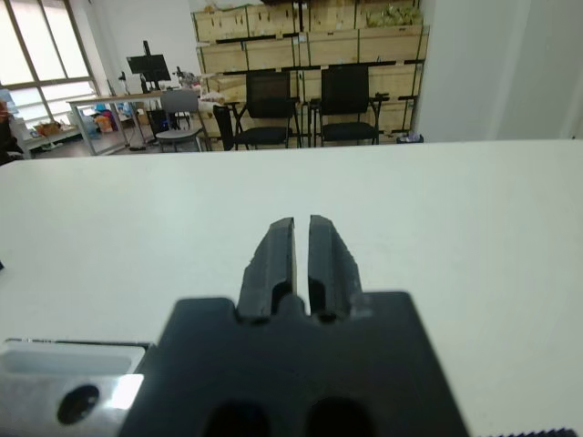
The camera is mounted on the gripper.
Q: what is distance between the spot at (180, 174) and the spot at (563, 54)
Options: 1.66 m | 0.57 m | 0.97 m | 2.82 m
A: 2.82 m
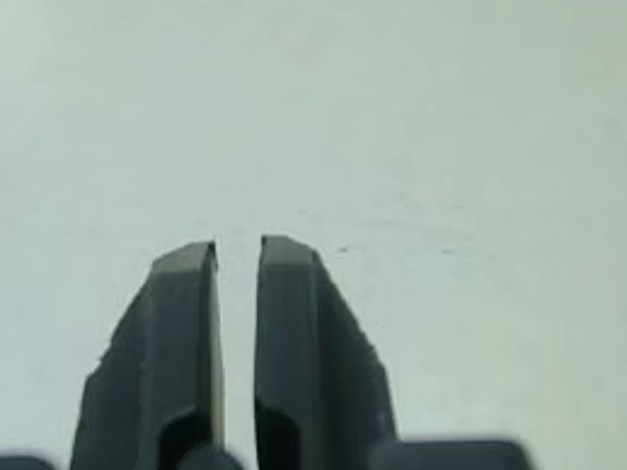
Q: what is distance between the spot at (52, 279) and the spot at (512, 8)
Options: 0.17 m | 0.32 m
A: 0.32 m
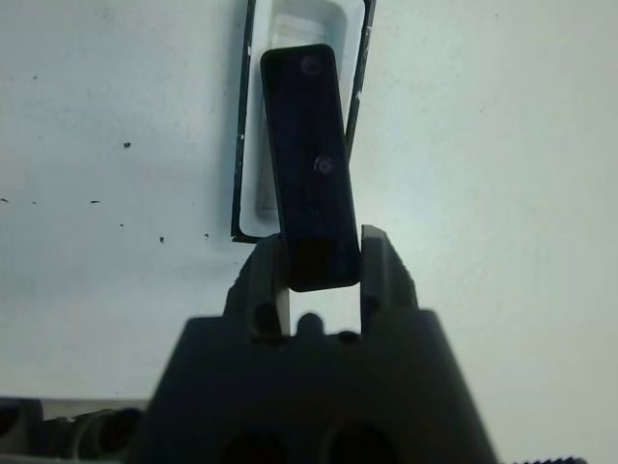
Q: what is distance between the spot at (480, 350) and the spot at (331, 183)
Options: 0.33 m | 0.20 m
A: 0.20 m
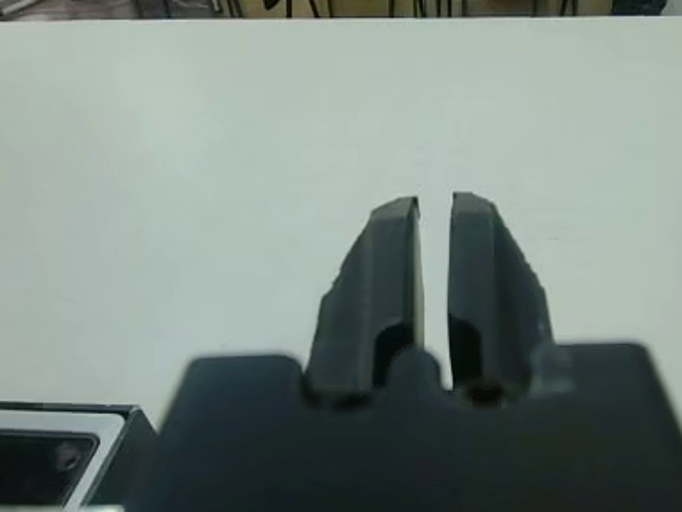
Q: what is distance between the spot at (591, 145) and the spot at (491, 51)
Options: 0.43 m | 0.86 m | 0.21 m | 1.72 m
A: 0.21 m
